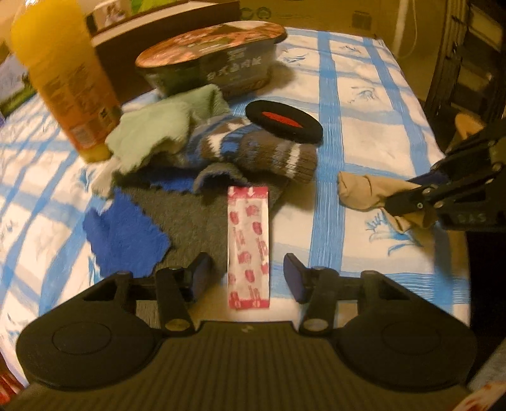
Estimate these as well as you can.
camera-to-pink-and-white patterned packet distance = 6.7in
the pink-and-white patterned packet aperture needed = 1.1in
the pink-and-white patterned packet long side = 3.5in
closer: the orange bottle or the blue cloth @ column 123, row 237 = The blue cloth
